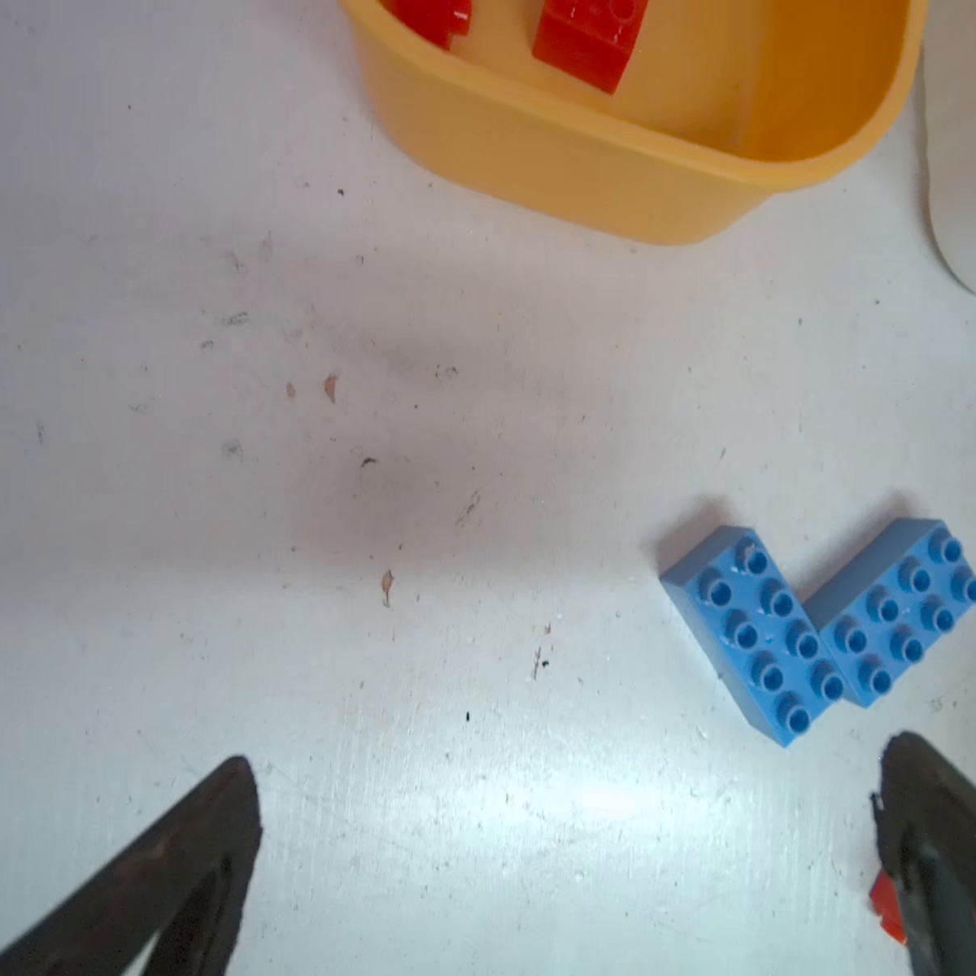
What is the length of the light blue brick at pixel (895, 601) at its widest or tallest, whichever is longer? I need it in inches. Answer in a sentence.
The maximum extent of the light blue brick at pixel (895, 601) is roughly 2.4 in.
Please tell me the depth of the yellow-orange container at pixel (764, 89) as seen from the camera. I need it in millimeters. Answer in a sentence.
Looking through the camera, the yellow-orange container at pixel (764, 89) is about 203 mm away.
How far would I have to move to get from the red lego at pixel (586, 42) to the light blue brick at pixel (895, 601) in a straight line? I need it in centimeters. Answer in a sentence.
A straight line from the red lego at pixel (586, 42) to the light blue brick at pixel (895, 601) would be 20.6 cm long.
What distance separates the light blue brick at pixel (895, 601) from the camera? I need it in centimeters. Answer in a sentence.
From the lens, the light blue brick at pixel (895, 601) is about 18.9 cm away.
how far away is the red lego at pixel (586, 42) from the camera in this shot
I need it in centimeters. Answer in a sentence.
The red lego at pixel (586, 42) appears at a camera distance of 18.2 cm.
